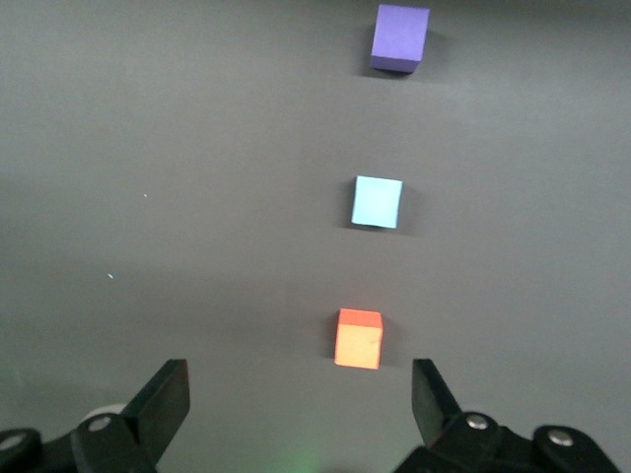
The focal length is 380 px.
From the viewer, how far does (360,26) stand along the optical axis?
0.522 m

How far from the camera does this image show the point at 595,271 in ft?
1.794

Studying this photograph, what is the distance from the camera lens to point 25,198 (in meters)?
0.616

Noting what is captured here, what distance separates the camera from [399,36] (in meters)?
0.469

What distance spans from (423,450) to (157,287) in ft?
1.992

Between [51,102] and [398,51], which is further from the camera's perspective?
[51,102]

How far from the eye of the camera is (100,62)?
56.6 cm

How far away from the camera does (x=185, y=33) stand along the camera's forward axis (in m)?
0.546

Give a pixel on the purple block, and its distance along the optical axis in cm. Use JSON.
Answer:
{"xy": [399, 37], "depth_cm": 46.9}

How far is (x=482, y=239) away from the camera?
1.823 feet

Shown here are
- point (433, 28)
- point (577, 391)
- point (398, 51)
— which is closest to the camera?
point (398, 51)

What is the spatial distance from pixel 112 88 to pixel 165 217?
20.7cm

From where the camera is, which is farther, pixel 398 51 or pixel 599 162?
pixel 599 162

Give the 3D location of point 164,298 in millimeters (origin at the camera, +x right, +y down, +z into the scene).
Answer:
(-251, 98, 621)

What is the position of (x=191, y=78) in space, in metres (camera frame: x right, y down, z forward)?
(-0.185, -0.234, 0.556)

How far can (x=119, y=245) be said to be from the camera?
0.613 m

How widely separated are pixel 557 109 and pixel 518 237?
0.597ft

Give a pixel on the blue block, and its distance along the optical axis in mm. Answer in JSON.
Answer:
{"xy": [379, 200], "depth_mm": 514}

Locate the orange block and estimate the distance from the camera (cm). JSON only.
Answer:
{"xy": [358, 338], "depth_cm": 54.4}

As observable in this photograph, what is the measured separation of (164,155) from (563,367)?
69.0cm
